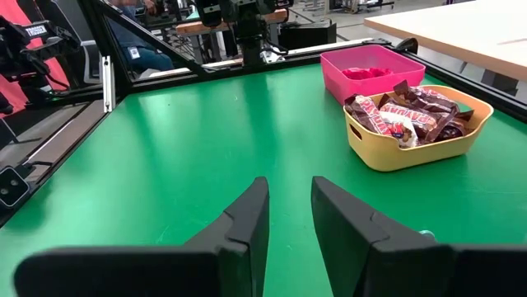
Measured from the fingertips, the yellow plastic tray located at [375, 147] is 22.7 cm away.
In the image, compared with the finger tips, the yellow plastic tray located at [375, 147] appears higher.
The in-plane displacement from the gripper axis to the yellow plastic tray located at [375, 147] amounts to 11.7 cm right and 4.9 cm down.
